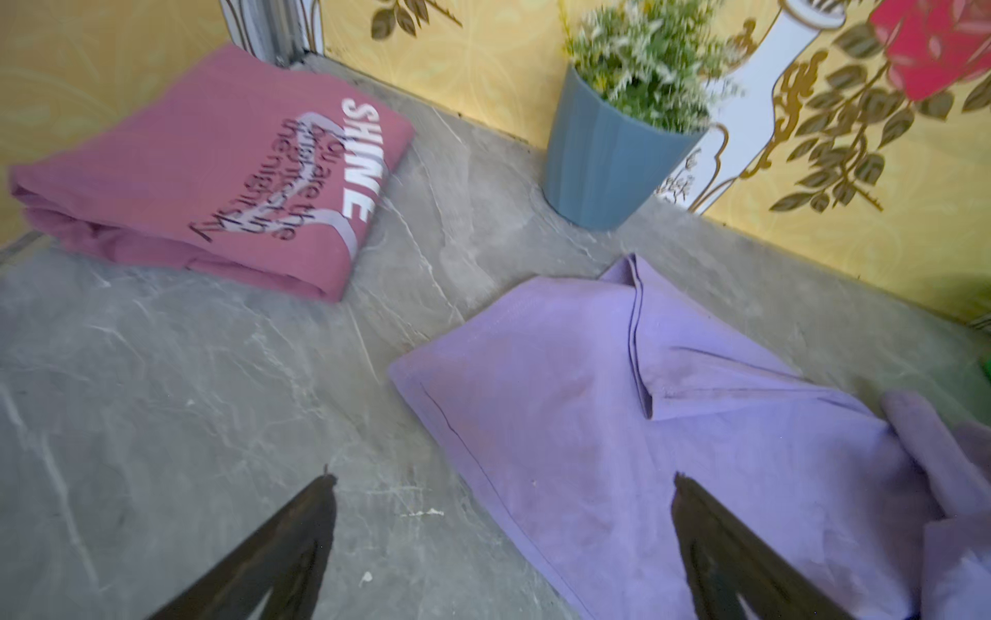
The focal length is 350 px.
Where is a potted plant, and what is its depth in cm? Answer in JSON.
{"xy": [641, 91], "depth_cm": 28.9}
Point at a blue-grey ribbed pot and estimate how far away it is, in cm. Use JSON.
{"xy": [610, 158], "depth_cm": 29.8}
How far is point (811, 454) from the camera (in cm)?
29.5
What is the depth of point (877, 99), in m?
0.355
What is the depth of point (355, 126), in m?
0.316
